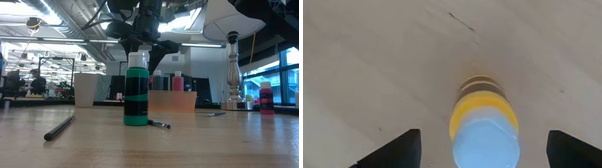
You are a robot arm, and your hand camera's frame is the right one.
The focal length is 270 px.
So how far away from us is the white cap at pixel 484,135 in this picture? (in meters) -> 0.106 meters, roughly.
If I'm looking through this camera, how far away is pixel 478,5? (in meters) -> 0.195 meters, roughly.
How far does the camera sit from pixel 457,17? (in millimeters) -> Looks like 197 millimeters.
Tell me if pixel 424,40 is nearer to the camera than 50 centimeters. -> yes
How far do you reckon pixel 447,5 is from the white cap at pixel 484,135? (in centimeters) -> It's about 11.8 centimeters.
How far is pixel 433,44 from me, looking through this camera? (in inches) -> That's 7.9 inches.
